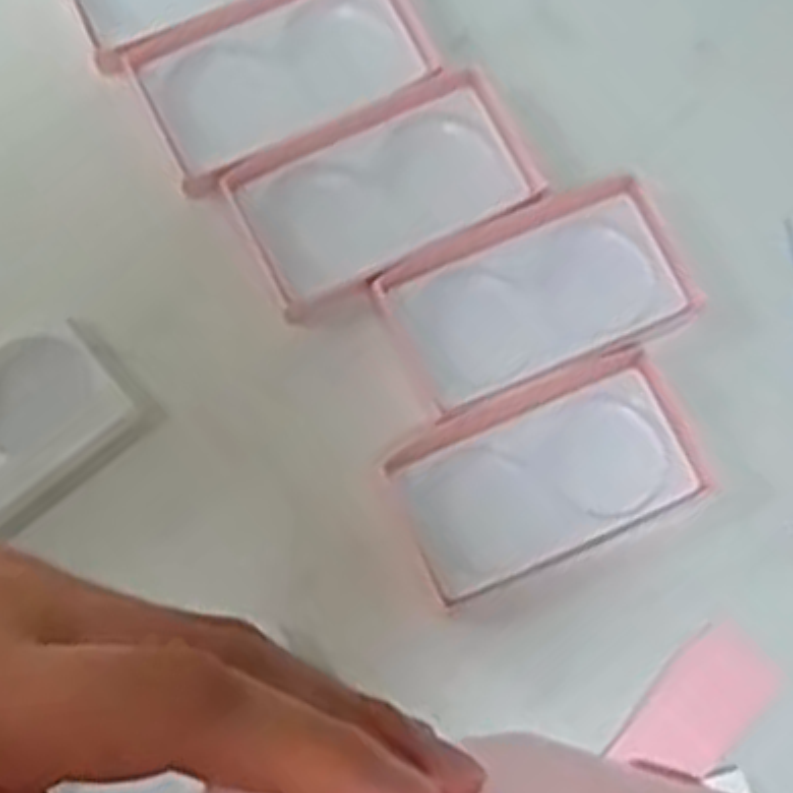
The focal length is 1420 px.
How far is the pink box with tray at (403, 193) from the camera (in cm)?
71.1
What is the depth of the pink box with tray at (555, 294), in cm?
69.9
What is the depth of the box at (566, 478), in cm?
67.7
